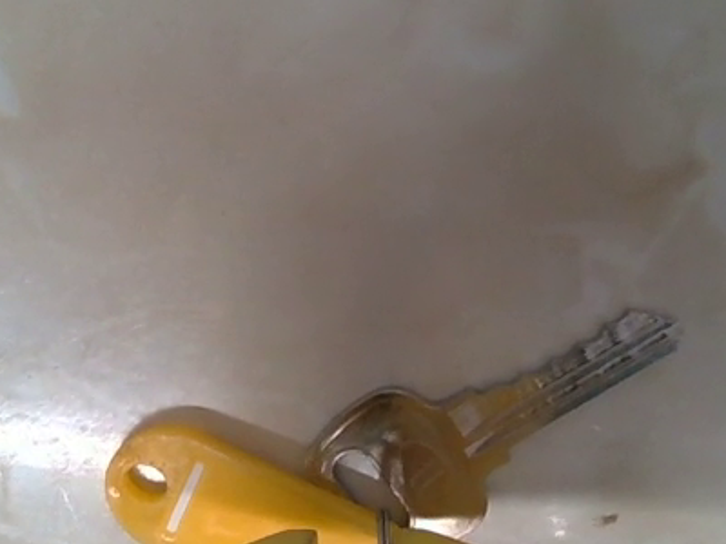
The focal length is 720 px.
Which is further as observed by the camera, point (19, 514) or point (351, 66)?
point (19, 514)

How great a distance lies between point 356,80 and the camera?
3.48 inches

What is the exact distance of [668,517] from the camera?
0.339ft

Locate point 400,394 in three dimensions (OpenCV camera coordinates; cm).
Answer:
(0.5, 1.7, 9.9)

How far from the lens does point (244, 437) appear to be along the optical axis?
0.337 feet

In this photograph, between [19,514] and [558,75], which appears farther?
[19,514]

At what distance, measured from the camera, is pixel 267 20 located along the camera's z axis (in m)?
0.087

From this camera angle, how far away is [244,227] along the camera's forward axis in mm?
94

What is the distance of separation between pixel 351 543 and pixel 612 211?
59 millimetres

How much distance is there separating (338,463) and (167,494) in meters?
0.026

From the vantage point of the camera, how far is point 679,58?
0.086m

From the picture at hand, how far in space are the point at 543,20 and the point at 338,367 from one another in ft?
0.169

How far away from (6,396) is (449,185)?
7.0 cm

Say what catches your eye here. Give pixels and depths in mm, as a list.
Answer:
- silver key (498, 412): 100 mm
- yellow tag (218, 505): 102 mm

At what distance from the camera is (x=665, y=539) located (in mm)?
104

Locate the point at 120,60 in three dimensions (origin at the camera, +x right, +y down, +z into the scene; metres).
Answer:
(-0.030, -0.026, 0.089)

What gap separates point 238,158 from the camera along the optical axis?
0.092m
